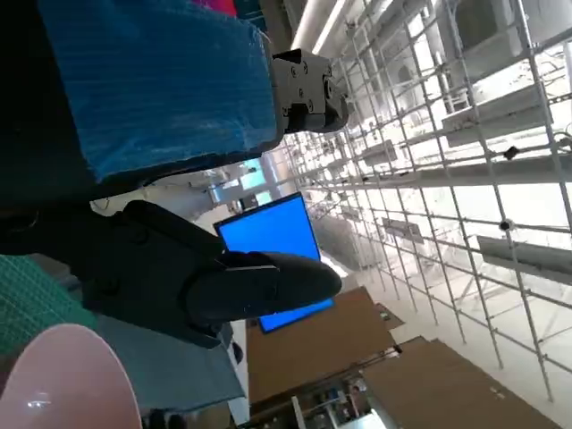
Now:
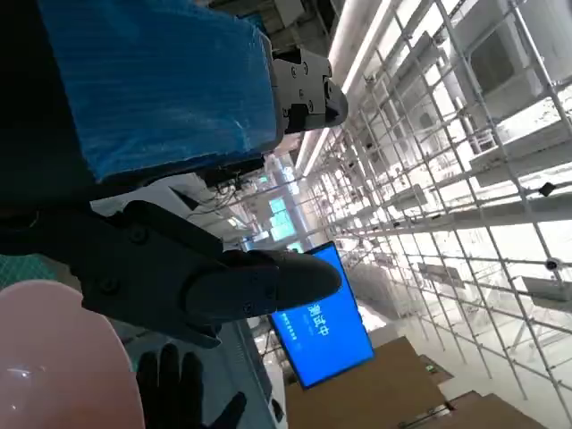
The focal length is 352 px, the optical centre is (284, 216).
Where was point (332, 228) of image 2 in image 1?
[301, 179]
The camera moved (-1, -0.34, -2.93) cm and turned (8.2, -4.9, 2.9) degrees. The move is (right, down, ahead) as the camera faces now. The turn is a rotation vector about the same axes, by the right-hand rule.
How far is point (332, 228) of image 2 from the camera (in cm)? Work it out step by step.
In image 1: (301, 179)
Lens distortion: small
Without the rotation = (301, 179) rotated by (-8.2, 4.9, -2.9) degrees = (331, 228)
Shift in x = 331 − 332 = -1 px, too small to triangulate
Estimated depth ≈ 643.6 cm
